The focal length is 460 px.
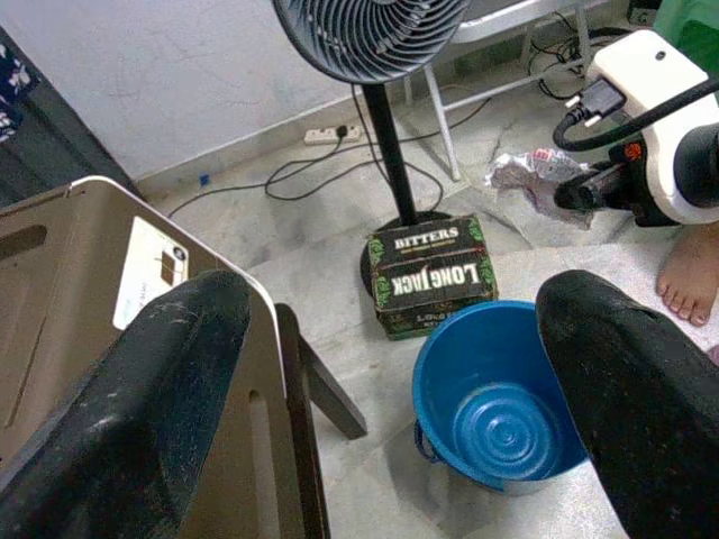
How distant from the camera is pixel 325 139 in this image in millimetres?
1372

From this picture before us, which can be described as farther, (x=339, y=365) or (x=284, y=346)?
(x=339, y=365)

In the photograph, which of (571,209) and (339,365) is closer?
(571,209)

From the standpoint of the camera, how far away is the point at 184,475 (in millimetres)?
72

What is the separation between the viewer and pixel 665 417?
0.062 metres

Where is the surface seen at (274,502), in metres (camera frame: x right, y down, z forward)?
(-0.060, 0.157, 0.308)

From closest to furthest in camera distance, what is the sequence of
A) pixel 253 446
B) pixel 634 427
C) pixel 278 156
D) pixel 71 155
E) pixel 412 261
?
pixel 634 427 < pixel 253 446 < pixel 412 261 < pixel 71 155 < pixel 278 156

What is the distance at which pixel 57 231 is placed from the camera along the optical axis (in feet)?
0.916

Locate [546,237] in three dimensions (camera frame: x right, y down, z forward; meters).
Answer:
(0.408, -0.070, 1.019)

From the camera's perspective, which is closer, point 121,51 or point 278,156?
point 121,51

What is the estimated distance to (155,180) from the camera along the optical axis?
1.367 m

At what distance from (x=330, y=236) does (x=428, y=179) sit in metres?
0.294

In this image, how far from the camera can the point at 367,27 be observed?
54.9cm

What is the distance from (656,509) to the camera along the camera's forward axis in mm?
65

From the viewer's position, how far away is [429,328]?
36.50 inches

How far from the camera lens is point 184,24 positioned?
113.4 centimetres

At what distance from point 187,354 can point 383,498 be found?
831mm

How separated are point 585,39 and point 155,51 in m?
1.061

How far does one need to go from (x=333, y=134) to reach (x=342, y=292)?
559 mm

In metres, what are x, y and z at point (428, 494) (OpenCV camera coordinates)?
(0.113, 0.391, 0.791)

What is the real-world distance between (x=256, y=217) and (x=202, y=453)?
1216mm

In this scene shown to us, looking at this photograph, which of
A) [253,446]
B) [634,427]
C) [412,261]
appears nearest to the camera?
[634,427]

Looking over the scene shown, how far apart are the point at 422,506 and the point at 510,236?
0.594m
